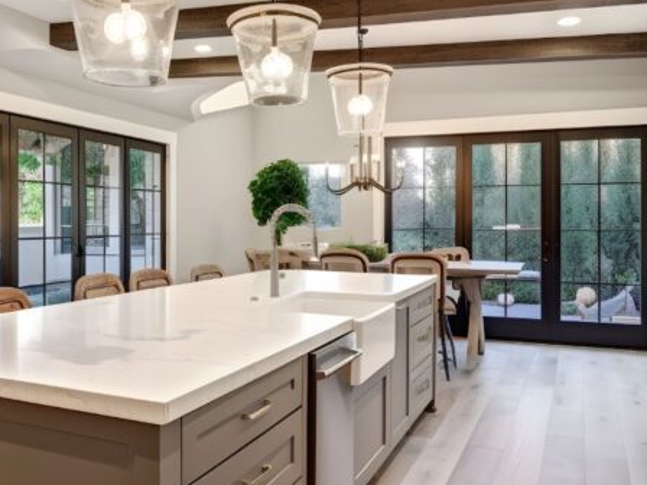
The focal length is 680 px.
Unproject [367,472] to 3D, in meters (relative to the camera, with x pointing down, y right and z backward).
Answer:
(0.98, 0.18, -2.93)

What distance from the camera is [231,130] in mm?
8229

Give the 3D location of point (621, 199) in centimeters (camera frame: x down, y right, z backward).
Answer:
(-39, 273, -660)

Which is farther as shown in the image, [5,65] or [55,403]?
[5,65]

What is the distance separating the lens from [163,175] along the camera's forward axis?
7.17 meters

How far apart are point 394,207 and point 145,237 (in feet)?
8.88

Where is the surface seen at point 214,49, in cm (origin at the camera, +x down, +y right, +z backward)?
(-170, -98, -595)

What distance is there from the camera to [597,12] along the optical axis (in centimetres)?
522

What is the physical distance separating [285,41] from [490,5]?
2439mm

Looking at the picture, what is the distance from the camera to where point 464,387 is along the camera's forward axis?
16.4 feet

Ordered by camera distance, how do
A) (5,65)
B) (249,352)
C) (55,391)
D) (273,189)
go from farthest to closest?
(273,189) > (5,65) > (249,352) > (55,391)

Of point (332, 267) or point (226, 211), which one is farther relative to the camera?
point (226, 211)

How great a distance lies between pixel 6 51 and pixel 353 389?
385 centimetres

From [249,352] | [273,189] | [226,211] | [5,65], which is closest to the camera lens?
[249,352]

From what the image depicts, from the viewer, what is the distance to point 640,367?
5760 mm

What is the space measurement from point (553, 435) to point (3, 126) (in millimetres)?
4328

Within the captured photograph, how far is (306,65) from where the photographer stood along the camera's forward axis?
2576mm

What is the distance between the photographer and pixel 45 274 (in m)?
5.48

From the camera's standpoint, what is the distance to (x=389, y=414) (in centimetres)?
323

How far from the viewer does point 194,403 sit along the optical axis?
1424 mm

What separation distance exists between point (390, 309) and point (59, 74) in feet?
12.6

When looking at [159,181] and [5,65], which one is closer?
[5,65]

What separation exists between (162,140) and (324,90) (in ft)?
7.13
